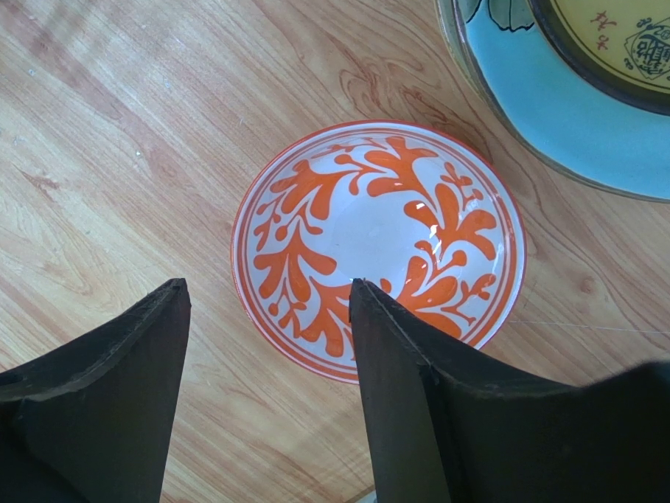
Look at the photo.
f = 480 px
**Question:** From the camera's perspective, does the hand sit right or left of the yellow patterned plate at (656, 26)? Return JSON.
**Answer:** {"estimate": "left"}

**Question:** is the robot hand on the right or left of the pale green plate at (567, 150) in this shot? Return JSON.
**Answer:** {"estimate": "left"}

**Question:** Vertically in the image, from the yellow patterned plate at (656, 26) to the pale green plate at (567, 150): up or down? Return JSON.
**Answer:** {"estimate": "down"}

